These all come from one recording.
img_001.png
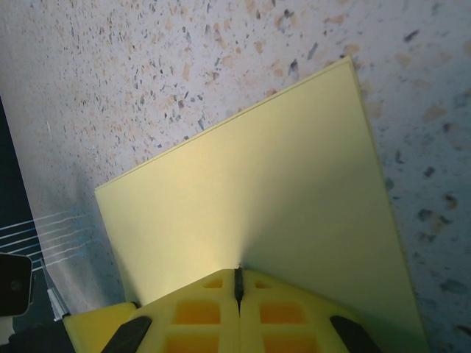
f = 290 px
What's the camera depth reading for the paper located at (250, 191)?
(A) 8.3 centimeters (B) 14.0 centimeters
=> (A)
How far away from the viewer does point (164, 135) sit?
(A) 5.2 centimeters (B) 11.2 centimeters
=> (B)
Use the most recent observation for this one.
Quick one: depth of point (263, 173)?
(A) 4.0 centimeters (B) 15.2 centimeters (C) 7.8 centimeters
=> (C)
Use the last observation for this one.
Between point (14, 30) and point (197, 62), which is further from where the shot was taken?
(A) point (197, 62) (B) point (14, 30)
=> (B)
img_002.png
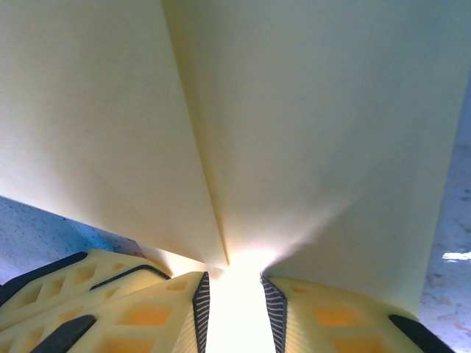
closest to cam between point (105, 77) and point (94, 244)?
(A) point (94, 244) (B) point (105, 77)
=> (B)
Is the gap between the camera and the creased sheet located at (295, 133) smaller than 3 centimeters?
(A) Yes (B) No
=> (B)
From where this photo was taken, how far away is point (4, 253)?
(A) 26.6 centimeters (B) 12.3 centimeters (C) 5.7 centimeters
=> (A)
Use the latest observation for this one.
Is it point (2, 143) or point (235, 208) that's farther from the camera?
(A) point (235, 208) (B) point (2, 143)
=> (B)
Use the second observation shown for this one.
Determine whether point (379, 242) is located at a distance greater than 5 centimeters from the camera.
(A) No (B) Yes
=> (B)
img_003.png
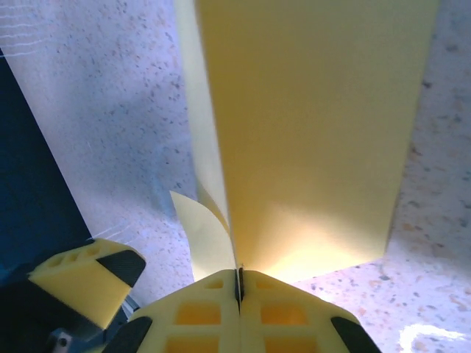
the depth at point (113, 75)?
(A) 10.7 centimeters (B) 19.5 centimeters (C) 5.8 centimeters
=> (B)
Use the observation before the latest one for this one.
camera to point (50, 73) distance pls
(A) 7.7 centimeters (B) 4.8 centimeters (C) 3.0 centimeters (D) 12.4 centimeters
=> (A)
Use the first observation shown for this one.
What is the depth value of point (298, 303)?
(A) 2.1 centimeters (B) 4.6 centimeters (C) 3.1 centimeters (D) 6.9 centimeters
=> (D)
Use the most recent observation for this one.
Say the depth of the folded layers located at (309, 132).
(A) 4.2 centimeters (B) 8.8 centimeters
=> (B)
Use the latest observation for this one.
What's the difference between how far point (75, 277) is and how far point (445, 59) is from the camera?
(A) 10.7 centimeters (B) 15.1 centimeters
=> (A)
